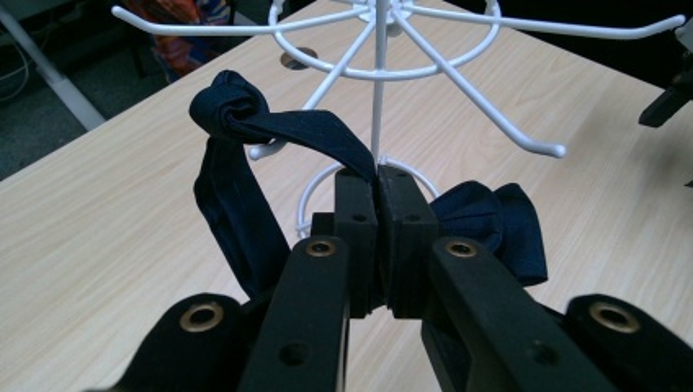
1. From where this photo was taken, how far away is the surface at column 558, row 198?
approx. 34.8 cm
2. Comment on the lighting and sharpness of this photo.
The photo is a little soft and grainy, with even light on the table and darker areas in the background.
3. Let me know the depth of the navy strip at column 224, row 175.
approx. 11.1 cm
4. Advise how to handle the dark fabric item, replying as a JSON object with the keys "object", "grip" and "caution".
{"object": "dark navy fabric item", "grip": "pinch it firmly between both jaws and lift slowly", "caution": "keep the loose loop from snagging on the arms of the white rack"}
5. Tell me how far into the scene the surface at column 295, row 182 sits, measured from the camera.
approx. 35.8 cm
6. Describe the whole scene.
A black two-fingered gripper reaches over a light wood-grain table, with a dark navy piece of fabric between its jaws. A white wire rack with hooked arms spreading from a central pole stands just beyond it. Behind the table are a dark floor and some colourful material at the upper left.
